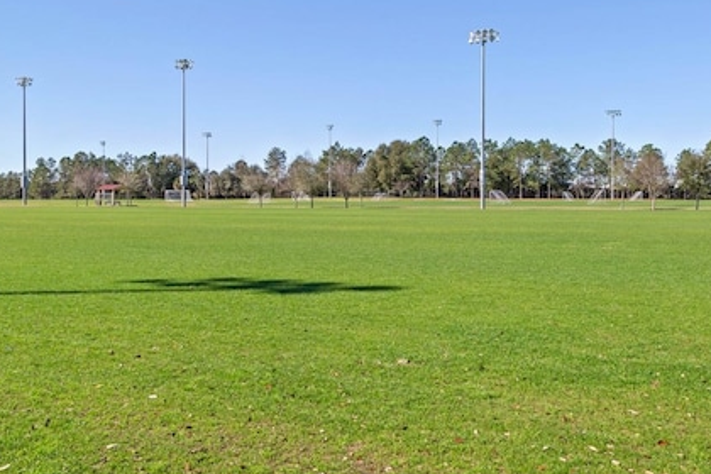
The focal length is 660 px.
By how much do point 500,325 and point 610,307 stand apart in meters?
2.50

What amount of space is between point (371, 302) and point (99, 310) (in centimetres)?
437

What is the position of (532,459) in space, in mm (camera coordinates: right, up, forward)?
(1271, -1591, 4763)

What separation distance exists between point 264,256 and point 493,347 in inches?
467

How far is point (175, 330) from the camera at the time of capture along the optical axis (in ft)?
30.1

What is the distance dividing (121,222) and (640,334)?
36338 millimetres

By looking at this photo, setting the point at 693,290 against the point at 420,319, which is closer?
the point at 420,319

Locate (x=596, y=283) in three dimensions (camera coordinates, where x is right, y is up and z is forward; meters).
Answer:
(4.89, -0.94, 13.21)

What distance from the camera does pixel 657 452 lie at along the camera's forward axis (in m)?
4.85

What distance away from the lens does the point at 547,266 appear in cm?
1615

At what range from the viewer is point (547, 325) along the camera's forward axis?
30.4 feet

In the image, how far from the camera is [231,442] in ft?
17.0

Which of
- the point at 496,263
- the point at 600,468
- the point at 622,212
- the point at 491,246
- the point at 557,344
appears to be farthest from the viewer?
the point at 622,212

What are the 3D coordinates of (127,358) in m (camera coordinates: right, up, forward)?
(-2.59, -1.37, 7.73)

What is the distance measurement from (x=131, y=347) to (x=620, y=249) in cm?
1642

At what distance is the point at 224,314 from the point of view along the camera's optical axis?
1035 cm

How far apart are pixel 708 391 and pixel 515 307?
14.9ft

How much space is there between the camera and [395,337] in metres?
8.62

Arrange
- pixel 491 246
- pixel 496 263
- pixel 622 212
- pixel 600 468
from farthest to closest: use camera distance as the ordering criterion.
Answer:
pixel 622 212 > pixel 491 246 > pixel 496 263 > pixel 600 468

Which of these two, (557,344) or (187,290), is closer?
(557,344)

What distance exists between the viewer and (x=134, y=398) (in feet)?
20.6

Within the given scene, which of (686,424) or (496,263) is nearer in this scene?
(686,424)

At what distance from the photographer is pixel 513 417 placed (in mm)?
5625
